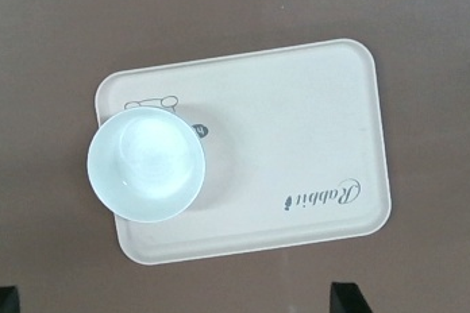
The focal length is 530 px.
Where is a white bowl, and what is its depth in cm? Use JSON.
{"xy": [145, 158], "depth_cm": 56.6}
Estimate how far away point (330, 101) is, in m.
0.572
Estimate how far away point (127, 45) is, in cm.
57.2
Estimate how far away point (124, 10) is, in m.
0.569
